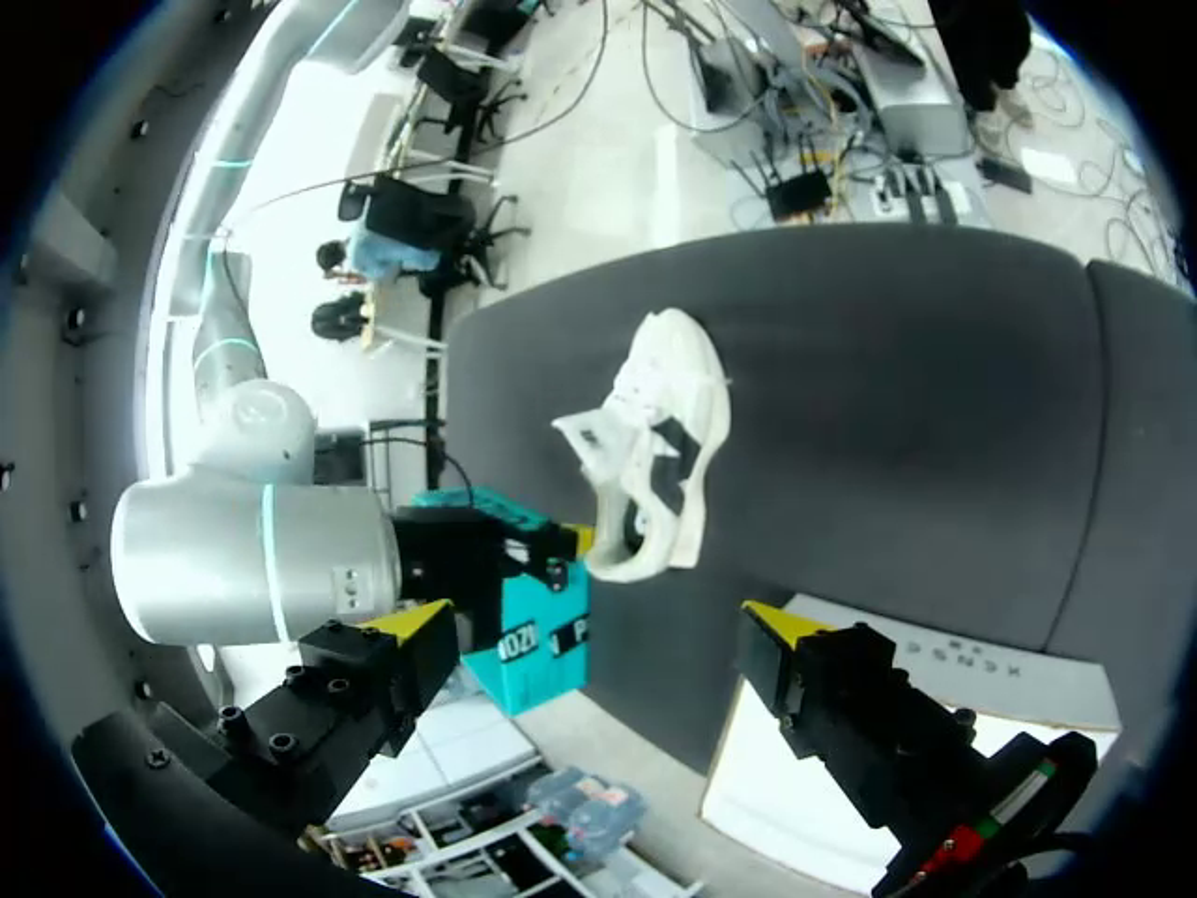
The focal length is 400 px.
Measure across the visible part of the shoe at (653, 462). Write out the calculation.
True size ≈ 23.3 cm
Edge pixels: (628, 358), (679, 565)
Apparent size = √((679 − 628)² + (565 − 358)²) = 213 px
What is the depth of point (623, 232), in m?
1.456
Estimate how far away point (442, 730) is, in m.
2.493
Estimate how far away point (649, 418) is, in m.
0.380
